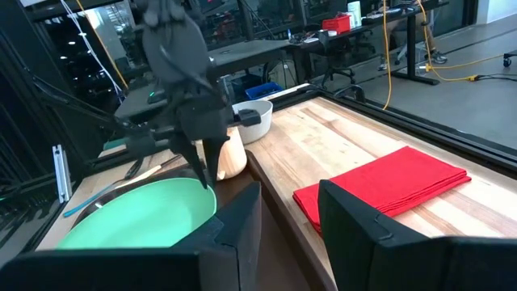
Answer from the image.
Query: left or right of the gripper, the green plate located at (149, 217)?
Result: Left
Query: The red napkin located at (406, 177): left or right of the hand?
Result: Right
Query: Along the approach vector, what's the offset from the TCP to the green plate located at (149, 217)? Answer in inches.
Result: 11.5 in
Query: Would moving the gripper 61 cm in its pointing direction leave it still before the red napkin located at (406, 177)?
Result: No
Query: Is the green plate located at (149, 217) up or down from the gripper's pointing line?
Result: Down
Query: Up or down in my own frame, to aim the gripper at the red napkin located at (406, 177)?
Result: Down
